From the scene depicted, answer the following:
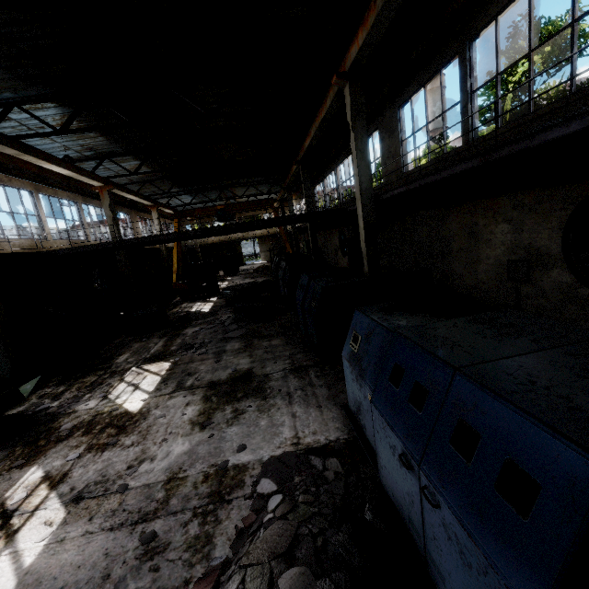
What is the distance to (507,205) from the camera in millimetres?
7801

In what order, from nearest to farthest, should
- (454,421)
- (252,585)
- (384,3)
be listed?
(454,421)
(252,585)
(384,3)

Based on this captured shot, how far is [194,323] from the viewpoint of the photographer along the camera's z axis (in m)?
13.1

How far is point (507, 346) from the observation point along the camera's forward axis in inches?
100

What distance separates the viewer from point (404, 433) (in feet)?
8.88

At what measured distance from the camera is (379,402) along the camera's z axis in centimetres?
325

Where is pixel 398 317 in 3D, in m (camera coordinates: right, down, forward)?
(1.41, 0.32, 4.01)

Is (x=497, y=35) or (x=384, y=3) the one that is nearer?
(x=384, y=3)

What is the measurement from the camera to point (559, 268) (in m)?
6.74

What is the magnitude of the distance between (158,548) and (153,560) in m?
0.11

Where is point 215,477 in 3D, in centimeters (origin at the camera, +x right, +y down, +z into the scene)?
(-108, 252, 405)

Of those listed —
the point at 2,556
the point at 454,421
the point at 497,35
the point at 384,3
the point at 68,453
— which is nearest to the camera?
the point at 454,421

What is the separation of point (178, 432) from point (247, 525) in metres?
2.49

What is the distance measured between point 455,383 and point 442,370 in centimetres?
18

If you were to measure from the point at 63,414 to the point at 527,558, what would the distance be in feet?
26.8

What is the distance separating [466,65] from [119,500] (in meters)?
12.5

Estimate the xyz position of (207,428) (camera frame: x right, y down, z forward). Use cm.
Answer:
(-154, 237, 520)

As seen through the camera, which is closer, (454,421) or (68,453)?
(454,421)

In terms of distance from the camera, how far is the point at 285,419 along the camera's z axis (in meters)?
5.12

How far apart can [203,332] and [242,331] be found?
1.76 meters

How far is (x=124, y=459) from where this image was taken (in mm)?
4711

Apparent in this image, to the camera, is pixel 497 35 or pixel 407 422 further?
pixel 497 35

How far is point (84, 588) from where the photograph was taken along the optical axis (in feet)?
9.50
